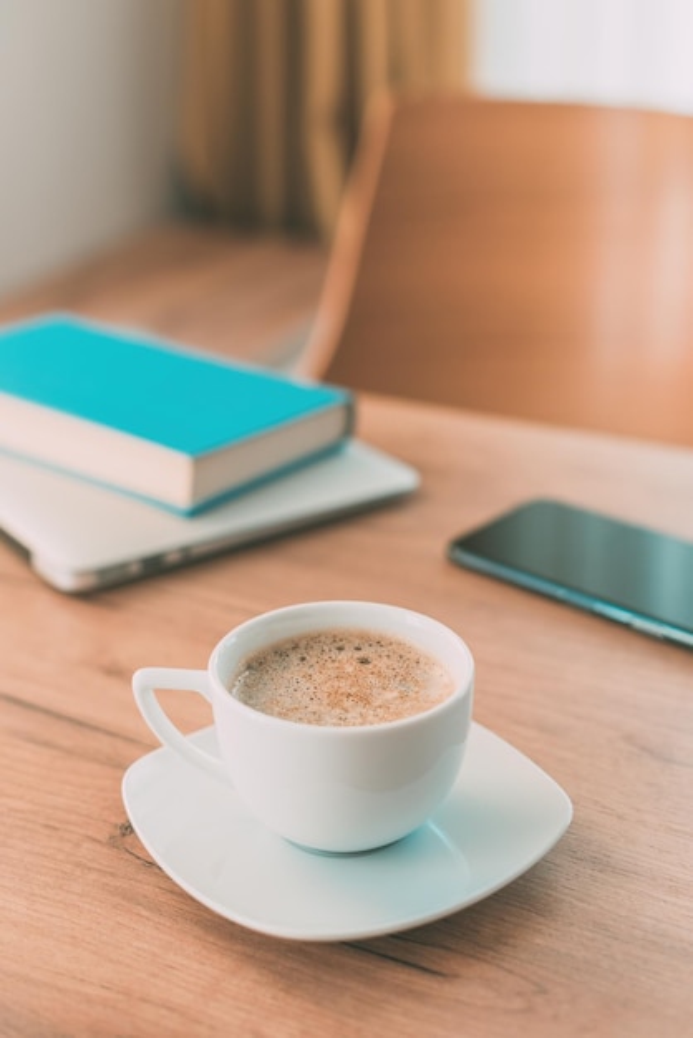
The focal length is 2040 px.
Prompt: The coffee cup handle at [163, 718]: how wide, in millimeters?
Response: 24 mm

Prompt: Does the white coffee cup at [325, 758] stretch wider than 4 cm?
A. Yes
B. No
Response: A

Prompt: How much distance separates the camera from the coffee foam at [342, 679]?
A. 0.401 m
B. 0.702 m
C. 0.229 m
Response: B

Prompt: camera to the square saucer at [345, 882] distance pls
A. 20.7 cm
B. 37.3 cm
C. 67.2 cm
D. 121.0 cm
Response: C

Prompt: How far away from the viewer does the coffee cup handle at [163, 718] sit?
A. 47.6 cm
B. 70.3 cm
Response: B

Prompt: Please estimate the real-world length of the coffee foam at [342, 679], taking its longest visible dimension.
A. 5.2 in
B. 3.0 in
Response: B

